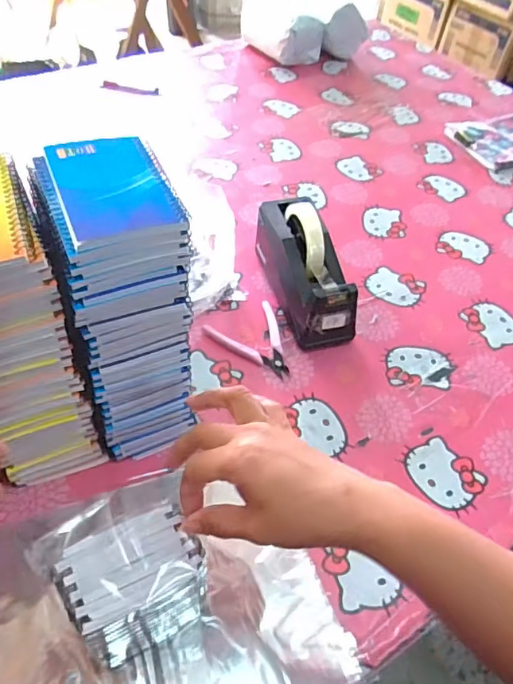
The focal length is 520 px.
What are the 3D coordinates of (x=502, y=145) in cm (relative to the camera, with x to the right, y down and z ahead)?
(48.9, -39.0, 103.7)

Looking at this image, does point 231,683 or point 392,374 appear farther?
point 392,374

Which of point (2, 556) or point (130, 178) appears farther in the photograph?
point (2, 556)

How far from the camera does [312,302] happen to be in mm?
620

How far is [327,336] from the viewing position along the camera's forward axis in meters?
0.66

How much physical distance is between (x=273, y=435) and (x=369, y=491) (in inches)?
2.53

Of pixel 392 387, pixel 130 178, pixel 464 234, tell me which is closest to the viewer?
pixel 130 178

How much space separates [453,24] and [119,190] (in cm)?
232.9

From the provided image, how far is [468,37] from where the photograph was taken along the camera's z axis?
2.13 metres

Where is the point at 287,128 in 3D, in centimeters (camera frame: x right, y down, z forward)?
(6.2, -42.7, 104.4)

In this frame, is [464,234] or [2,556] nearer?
[2,556]

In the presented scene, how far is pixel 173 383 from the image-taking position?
52.0cm

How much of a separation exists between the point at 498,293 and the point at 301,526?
613mm

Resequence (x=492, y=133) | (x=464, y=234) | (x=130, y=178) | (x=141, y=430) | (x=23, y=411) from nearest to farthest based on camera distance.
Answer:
(x=130, y=178) < (x=23, y=411) < (x=141, y=430) < (x=464, y=234) < (x=492, y=133)

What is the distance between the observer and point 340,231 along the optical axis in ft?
2.75

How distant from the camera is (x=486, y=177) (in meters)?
0.98

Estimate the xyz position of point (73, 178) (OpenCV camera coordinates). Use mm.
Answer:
(-141, -126, 402)

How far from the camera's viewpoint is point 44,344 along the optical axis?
0.42 m

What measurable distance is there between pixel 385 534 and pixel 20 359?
12.04 inches

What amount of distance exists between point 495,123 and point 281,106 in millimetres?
456

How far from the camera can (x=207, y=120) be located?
104.3 cm

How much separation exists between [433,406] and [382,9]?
2415 mm

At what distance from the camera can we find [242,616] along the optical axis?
46.8cm
